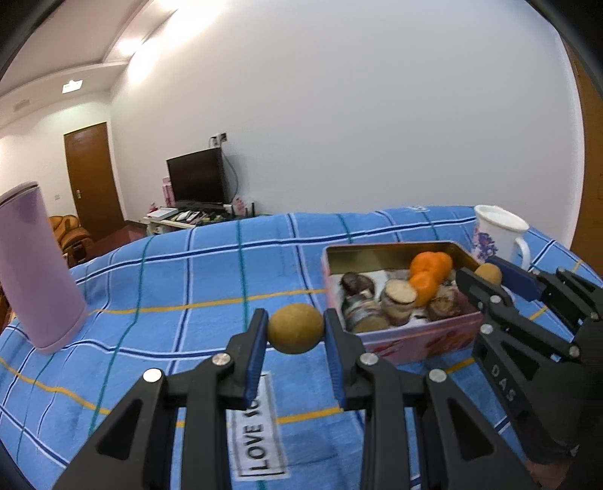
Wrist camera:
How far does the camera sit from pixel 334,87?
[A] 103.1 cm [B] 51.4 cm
[A] 103.1 cm

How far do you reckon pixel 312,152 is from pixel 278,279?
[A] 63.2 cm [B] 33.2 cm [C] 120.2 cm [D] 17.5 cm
[C] 120.2 cm

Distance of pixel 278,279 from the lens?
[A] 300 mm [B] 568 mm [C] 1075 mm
[A] 300 mm

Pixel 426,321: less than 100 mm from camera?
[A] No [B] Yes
[A] No

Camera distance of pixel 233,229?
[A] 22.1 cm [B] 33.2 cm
[B] 33.2 cm

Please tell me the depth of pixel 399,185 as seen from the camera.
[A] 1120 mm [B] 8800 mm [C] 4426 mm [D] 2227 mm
[A] 1120 mm

